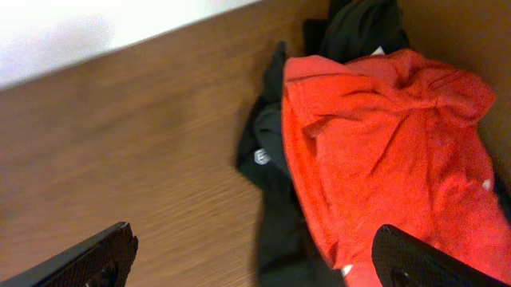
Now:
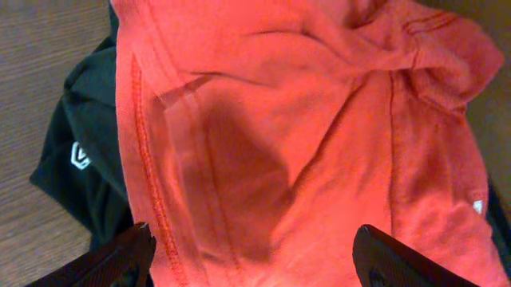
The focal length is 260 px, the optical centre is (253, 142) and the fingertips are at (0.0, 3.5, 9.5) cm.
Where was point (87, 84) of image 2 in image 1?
[267, 123]
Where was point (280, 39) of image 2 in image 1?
[361, 96]
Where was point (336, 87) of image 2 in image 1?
[392, 118]
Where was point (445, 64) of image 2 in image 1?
[455, 104]
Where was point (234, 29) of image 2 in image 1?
[338, 93]
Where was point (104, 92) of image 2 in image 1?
[276, 126]
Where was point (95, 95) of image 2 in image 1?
[271, 128]
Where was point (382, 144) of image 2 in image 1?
[420, 148]
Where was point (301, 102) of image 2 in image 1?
[374, 127]
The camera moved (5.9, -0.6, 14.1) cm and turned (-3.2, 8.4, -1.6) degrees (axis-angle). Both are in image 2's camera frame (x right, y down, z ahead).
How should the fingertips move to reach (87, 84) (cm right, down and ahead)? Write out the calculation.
In image 1: (267, 123)
Lens distortion: small
Without the rotation = (267, 123) rotated by (3.2, -8.4, 1.6) degrees = (230, 108)
Disparity in x = 230 - 87 = 143 px
Pixels from centre = 230 - 253 = -23 px
Depth = (focal length × move right - pixels from centre × move ahead) / disparity = (260 × 5.9 - (-23) × 14.1) / 143 = (1534 - (-324.3)) / 143 = 1858.3 / 143 = 13.0 cm
Right of the camera = (x - centre x) × depth / focal length = (87 - 253) × 13.0 / 260 = -8.3 cm
Down from the camera = (y - centre y) × depth / focal length = (84 - 142) × 13.0 / 260 = -2.9 cm
From the fingertips = (right, down, depth) - fingertips = (-8.3, -2.9, 13.0) - (0.0, 3.5, 9.5) = (-8.3, -6.4, 3.5) cm
Between the fingers? no
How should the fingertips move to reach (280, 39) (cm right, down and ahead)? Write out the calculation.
In image 1: (361, 96)
Lens distortion: small
Without the rotation = (361, 96) rotated by (3.2, -8.4, 1.6) degrees = (321, 86)
Disparity in y = 86 - 39 = 47 px
Pixels from centre = 86 - 142 = -56 px
Depth = (focal length × move down - pixels from centre × move ahead) / disparity = (260 × (-0.6) - (-56) × 14.1) / 47 = (-156 - (-789.6)) / 47 = 633.6 / 47 = 13.5 cm
Right of the camera = (x - centre x) × depth / focal length = (280 - 253) × 13.5 / 260 = 1.4 cm
Down from the camera = (y - centre y) × depth / focal length = (39 - 142) × 13.5 / 260 = -5.3 cm
From the fingertips = (right, down, depth) - fingertips = (1.4, -5.3, 13.5) - (0.0, 3.5, 9.5) = (1.4, -8.8, 4.0) cm
Between the fingers? no
